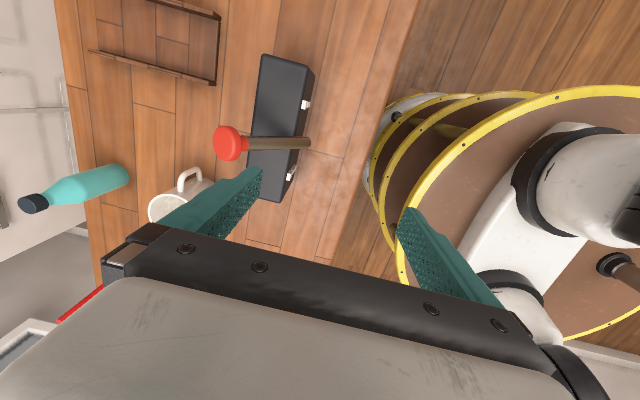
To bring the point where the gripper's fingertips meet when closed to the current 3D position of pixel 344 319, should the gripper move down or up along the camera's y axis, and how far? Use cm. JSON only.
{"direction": "down", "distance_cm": 2.8}

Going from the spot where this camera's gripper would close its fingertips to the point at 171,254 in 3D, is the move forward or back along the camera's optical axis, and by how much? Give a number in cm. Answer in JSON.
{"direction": "back", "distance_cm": 12.2}

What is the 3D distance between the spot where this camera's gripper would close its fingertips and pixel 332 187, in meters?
0.353

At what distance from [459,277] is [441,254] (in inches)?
0.68

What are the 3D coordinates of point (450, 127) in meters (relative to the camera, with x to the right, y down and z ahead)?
(0.291, -0.162, 0.537)

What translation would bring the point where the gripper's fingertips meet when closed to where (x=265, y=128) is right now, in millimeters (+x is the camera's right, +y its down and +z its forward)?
(-93, -111, 184)

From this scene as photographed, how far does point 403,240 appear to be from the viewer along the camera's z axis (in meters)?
0.172

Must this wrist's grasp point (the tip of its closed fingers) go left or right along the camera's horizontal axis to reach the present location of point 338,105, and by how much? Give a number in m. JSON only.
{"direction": "right", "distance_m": 0.027}

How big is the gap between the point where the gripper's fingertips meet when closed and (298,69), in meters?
0.240

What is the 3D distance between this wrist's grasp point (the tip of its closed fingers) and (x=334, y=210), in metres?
0.374

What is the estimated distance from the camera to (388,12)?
410mm

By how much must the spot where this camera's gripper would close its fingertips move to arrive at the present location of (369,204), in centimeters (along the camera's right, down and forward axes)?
(28.6, 2.6, 124.6)

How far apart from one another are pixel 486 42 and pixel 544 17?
9.39 inches

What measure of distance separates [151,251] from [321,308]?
46mm

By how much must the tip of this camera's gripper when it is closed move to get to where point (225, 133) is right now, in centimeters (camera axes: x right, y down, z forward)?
(-11.4, -7.5, 8.1)

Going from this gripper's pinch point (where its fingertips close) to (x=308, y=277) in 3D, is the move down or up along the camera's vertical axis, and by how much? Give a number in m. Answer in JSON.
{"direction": "down", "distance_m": 0.021}

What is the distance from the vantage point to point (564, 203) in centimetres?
32.9

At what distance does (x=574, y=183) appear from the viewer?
32.3 cm

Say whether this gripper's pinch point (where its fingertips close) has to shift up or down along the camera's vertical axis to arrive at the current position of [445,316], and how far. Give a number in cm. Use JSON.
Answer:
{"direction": "down", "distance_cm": 3.2}

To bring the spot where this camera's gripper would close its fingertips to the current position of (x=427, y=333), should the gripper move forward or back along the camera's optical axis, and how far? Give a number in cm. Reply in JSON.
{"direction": "back", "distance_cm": 12.5}
